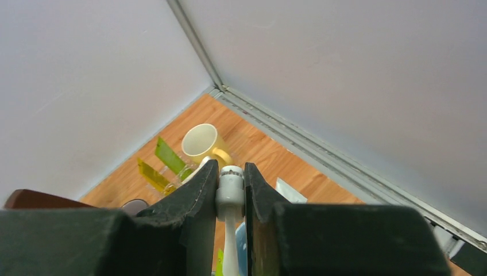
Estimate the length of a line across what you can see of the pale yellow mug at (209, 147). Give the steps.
Actual size ≈ 7.2 cm
Edge pixels: (191, 159), (222, 139)
Apparent size = √((222 - 191)² + (159 - 139)²) = 37 px
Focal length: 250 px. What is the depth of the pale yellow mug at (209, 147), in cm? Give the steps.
Depth = focal length · actual size / apparent size = 250 · 7.2 / 37 = 48.6 cm
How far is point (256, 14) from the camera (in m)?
0.423
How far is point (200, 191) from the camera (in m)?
0.096
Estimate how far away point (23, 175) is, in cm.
59.5
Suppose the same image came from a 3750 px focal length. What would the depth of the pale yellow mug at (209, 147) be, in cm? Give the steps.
Depth = focal length · actual size / apparent size = 3750 · 7.2 / 37 = 729.7 cm
